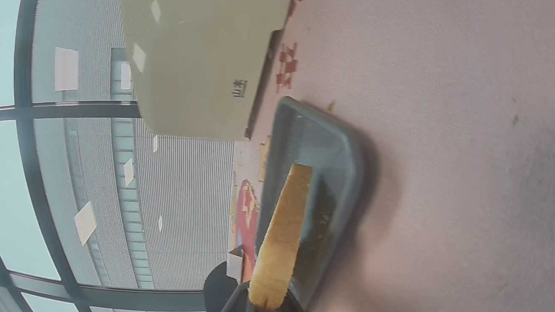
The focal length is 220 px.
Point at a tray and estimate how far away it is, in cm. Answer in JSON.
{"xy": [337, 162], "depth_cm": 10.2}
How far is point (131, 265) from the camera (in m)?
1.441
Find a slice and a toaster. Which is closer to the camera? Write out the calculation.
Slice: pixel (284, 229), depth ≈ 8.3 cm
Toaster: pixel (199, 53), depth ≈ 20.2 cm
Compare the depths: 8.3 < 20.2
Closer: slice
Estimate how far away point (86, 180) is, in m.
1.137
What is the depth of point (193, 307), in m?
1.566
